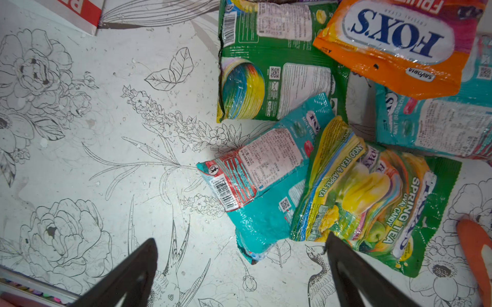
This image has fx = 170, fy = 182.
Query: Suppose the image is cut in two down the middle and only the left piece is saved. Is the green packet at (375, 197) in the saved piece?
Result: no
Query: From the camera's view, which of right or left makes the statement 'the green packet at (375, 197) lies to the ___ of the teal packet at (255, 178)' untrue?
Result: left
